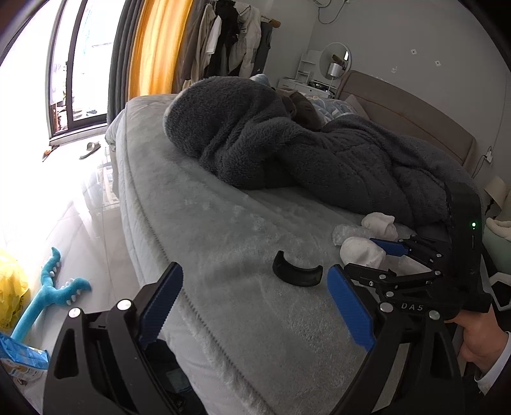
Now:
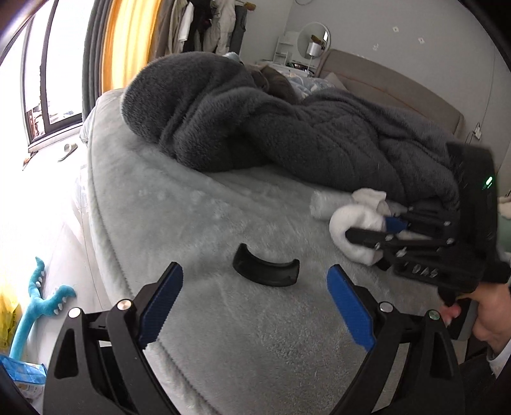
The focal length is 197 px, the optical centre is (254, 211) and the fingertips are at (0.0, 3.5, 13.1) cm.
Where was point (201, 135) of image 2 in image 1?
[243, 157]
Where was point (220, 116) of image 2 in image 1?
[261, 143]
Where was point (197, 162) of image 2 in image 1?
[237, 180]
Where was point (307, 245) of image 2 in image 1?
[326, 257]
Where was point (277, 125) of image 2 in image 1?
[307, 154]
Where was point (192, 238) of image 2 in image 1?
[236, 244]
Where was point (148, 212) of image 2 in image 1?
[195, 219]
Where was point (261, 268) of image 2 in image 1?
[292, 271]
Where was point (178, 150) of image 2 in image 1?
[220, 167]
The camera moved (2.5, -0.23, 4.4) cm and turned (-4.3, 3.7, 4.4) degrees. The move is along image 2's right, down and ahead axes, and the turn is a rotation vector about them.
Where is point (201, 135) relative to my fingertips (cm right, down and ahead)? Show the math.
Same point in image 1: (243, 157)
Lens distortion: too large to triangulate
Depth by eye ~ 21.9 cm
Right of the camera ~ -6.4 cm
Down from the camera ~ -9.2 cm
From the fingertips = (right, down, depth) - fingertips = (-6.4, -9.2, 21.9) - (0.0, 3.5, 13.1) = (-6.4, -12.7, 8.8) cm
Would closing now pinch that exact spot? no
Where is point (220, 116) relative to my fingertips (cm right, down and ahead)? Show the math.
Same point in image 1: (261, 143)
Lens distortion: too large to triangulate
Depth by eye ~ 21.2 cm
Right of the camera ~ -4.0 cm
Down from the camera ~ -11.3 cm
From the fingertips = (right, down, depth) - fingertips = (-4.0, -11.3, 21.2) - (0.0, 3.5, 13.1) = (-4.0, -14.8, 8.1) cm
Would closing now pinch that exact spot? no
